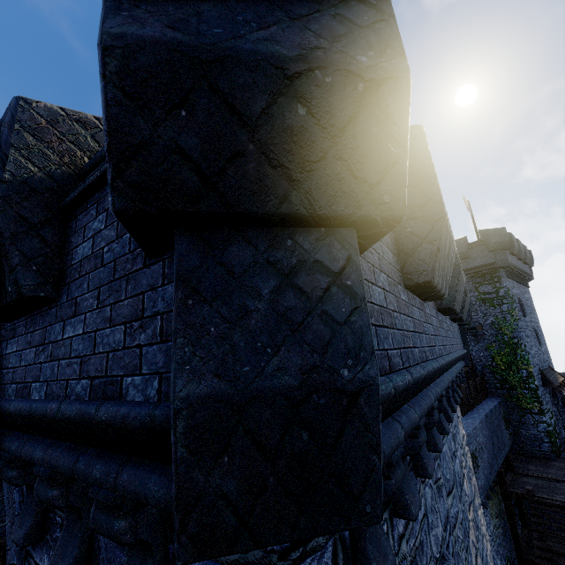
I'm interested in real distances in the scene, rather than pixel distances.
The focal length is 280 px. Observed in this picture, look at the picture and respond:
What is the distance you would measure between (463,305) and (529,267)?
1211 inches

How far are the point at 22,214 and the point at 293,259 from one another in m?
2.41

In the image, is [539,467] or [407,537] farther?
[539,467]

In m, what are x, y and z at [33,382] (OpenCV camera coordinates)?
(-2.08, 0.84, 2.37)

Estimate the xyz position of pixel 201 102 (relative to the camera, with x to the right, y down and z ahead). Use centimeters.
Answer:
(-34, -75, 117)

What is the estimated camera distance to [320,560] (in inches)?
64.7

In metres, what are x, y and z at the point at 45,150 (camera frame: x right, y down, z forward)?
(-2.13, -1.19, 2.54)

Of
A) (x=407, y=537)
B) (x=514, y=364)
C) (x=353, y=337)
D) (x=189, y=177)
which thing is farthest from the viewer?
(x=514, y=364)

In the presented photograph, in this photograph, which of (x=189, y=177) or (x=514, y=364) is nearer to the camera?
(x=189, y=177)

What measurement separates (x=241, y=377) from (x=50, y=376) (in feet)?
6.42

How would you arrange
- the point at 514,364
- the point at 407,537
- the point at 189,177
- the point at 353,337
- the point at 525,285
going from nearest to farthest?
the point at 189,177 < the point at 353,337 < the point at 407,537 < the point at 514,364 < the point at 525,285

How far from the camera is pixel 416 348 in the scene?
2.77 metres

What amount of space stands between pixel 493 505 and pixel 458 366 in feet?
48.8

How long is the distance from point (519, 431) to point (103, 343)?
28866mm

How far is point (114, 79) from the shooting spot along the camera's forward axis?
1.11 meters

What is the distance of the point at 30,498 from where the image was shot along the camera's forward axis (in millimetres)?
2869

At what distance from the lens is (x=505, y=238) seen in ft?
74.4

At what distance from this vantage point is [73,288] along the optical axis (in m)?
2.23

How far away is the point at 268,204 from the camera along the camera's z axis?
1.27 meters

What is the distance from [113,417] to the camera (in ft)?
4.82

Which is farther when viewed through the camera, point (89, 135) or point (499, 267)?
point (499, 267)

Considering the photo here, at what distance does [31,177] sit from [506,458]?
85.4 feet

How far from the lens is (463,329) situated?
9.45 meters
